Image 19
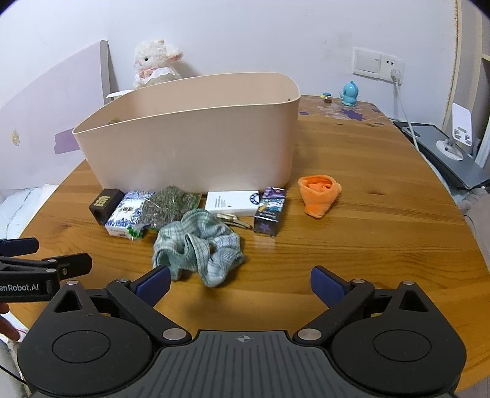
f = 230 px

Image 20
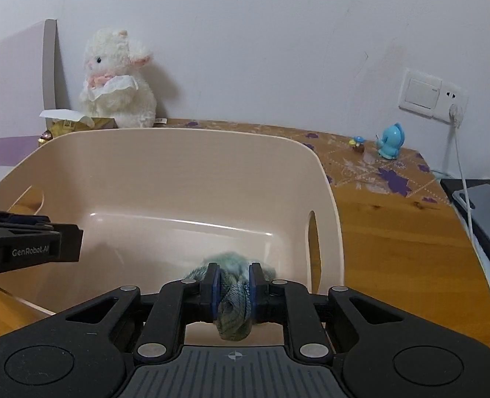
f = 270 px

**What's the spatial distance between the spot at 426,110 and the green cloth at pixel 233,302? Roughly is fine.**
about 58 centimetres

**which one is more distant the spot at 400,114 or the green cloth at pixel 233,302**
the spot at 400,114

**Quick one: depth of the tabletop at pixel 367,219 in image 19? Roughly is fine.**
about 24 centimetres

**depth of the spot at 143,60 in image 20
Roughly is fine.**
about 43 centimetres

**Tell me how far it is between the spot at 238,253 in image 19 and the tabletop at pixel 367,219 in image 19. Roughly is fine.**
about 16 centimetres

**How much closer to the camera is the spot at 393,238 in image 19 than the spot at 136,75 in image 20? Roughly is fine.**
25 centimetres

